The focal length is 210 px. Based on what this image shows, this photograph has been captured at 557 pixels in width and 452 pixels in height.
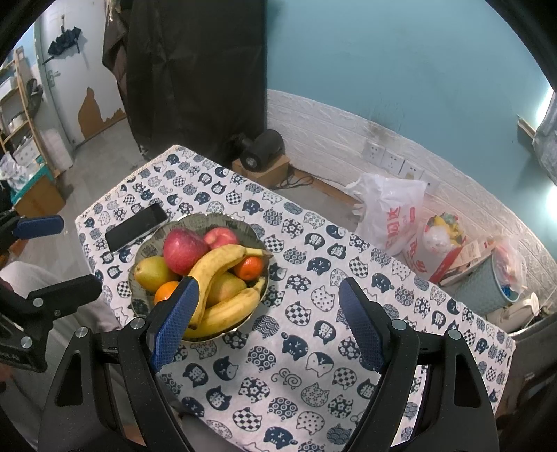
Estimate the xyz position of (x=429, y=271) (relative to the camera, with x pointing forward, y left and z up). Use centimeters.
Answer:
(60.0, -57.5, -16.7)

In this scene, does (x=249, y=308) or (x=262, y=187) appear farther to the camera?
(x=262, y=187)

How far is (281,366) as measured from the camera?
258 mm

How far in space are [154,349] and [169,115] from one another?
78.1 centimetres

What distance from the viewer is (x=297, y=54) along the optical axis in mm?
657

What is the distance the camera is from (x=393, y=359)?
0.181ft

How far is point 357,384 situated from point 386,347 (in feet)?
0.94

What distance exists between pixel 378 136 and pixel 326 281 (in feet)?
2.12

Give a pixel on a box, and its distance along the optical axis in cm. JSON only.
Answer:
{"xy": [273, 174], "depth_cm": 99.1}

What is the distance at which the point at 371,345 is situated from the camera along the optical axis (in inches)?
2.78

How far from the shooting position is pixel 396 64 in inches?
18.21

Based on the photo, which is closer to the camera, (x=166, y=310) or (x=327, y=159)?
(x=166, y=310)

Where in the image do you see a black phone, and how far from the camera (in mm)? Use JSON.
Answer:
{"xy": [136, 226], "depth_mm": 427}

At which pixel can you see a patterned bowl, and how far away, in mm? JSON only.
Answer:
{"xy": [146, 248], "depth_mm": 360}

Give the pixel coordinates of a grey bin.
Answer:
[487,281]

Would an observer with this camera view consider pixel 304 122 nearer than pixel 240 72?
No

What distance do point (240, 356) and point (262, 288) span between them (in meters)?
0.11

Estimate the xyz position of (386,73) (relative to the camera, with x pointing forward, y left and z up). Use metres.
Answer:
(0.511, -0.397, 0.515)

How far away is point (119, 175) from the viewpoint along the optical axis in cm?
119.5

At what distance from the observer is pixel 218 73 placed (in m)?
0.62

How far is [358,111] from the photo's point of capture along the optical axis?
682 mm
